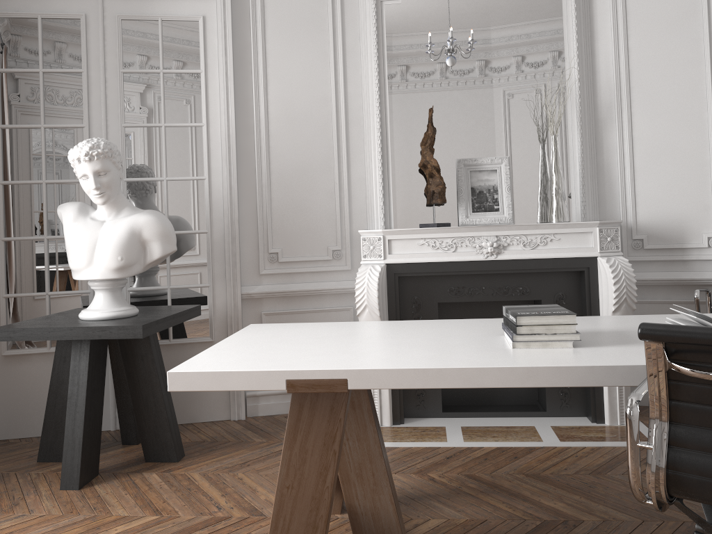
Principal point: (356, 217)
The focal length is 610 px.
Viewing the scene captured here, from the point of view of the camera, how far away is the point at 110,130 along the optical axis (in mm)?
3735

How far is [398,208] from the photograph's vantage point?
3976mm

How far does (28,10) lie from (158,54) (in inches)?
30.9

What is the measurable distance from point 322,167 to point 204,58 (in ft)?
3.29

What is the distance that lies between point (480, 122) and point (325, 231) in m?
1.22

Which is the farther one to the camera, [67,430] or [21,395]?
[21,395]

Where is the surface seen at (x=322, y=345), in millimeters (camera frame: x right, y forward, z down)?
(-115, 2142, 447)

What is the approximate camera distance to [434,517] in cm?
242

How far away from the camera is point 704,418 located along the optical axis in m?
1.33

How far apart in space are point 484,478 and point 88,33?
332 cm

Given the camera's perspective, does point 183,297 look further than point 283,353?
Yes

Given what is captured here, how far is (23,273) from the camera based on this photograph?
364cm

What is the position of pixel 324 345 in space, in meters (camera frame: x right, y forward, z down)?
(-0.11, 2.13, 0.45)

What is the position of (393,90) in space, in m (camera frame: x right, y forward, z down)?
(0.24, 3.99, -0.82)

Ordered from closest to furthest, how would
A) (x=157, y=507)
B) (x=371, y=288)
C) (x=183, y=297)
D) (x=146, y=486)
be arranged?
(x=157, y=507) → (x=146, y=486) → (x=371, y=288) → (x=183, y=297)

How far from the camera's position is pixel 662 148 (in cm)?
375

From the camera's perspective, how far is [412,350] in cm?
199

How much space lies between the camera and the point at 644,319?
2.42m

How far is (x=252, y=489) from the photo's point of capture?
2.76m

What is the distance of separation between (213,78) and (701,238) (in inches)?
123

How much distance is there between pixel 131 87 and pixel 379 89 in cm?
154

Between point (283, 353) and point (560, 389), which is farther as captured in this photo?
point (560, 389)

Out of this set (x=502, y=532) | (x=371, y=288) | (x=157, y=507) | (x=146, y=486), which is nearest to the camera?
(x=502, y=532)
